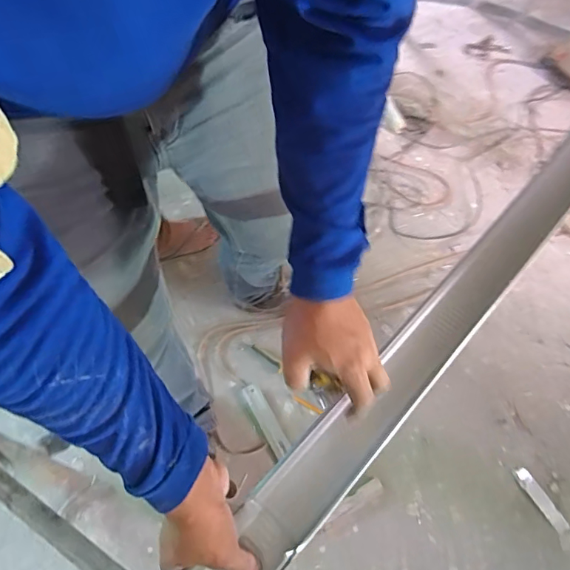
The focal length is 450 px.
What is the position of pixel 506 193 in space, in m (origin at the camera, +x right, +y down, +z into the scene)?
(0.668, -0.277, 1.338)

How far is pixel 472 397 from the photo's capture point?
1.034 meters

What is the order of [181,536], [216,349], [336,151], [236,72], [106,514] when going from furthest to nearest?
1. [216,349]
2. [106,514]
3. [236,72]
4. [181,536]
5. [336,151]

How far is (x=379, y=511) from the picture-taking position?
3.063ft

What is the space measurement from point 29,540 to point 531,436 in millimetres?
1066

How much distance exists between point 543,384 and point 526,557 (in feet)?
1.204

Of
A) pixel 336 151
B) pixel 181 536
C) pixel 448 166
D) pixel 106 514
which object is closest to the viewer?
pixel 336 151

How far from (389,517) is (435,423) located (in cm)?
22.3

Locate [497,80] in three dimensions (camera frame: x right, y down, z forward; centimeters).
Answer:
(73.1, -70.2, 152.1)

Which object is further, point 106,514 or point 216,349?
point 216,349

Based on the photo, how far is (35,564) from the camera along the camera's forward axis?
90.7 cm

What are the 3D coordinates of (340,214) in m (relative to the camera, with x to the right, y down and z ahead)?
(0.049, -0.062, 0.393)

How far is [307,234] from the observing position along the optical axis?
40.0 cm

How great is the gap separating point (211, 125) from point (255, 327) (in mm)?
687

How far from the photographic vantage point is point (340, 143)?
0.362m

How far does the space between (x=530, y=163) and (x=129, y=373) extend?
1.384 meters

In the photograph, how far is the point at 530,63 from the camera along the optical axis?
153.7 cm

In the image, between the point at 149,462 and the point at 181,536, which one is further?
the point at 181,536

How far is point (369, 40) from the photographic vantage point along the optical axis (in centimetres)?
31.9

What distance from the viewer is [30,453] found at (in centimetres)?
82.3

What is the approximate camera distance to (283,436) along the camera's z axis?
1.005 metres

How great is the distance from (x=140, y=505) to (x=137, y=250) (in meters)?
0.642

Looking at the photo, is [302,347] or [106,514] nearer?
[302,347]
